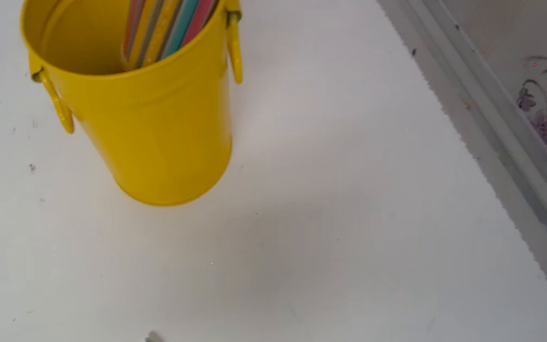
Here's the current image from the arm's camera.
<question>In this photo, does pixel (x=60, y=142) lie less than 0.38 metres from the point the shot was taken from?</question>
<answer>Yep.</answer>
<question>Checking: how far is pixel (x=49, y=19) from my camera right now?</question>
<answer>0.183 metres.</answer>
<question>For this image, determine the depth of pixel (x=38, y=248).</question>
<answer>0.224 metres.</answer>
